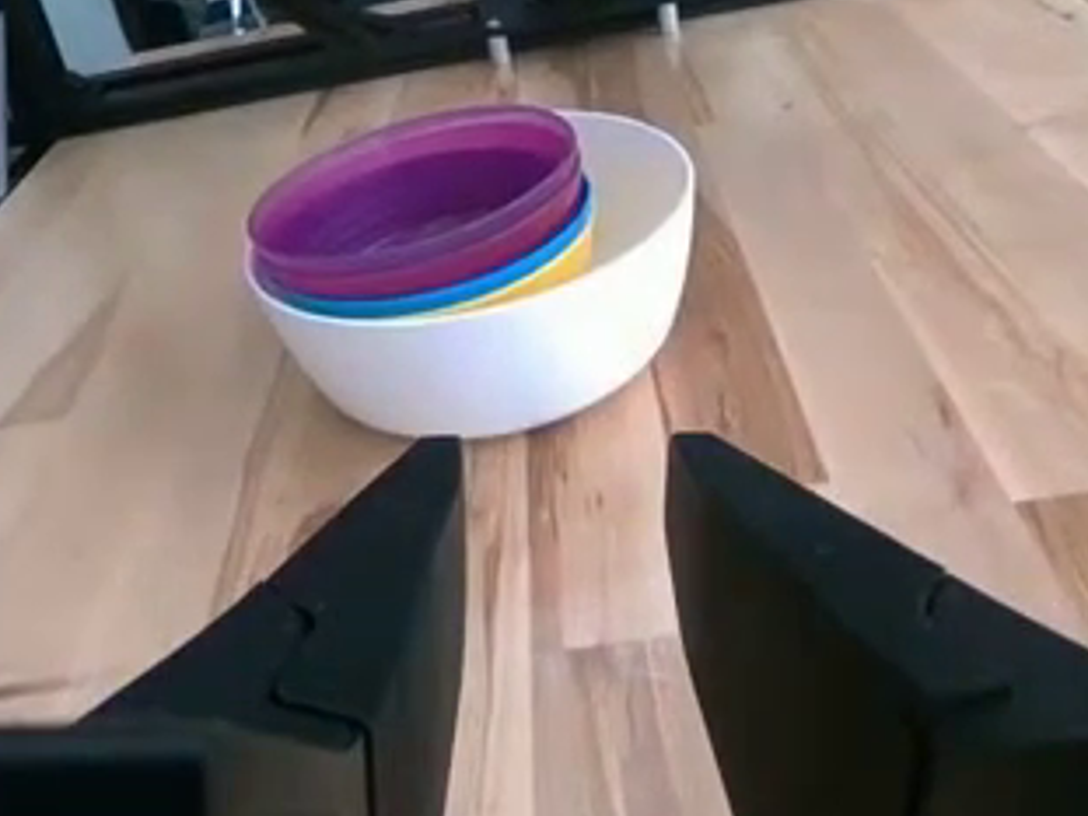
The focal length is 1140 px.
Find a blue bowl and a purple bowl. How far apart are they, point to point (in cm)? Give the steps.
Blue bowl: pixel (355, 309), depth ≈ 34.9 cm
Purple bowl: pixel (418, 208), depth ≈ 44.5 cm
Gap across the image ≈ 4.1 cm
Depth gap = 44.5 − 34.9 = 9.6 cm
Straight-line distance = √(gap across the image² + depth gap²) = √(4.1² + 9.6²) = 10.4 cm
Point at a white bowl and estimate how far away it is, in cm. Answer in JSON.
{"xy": [477, 372], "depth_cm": 34.5}
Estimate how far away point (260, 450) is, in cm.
39.8
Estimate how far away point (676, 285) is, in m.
0.354
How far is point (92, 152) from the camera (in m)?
0.731
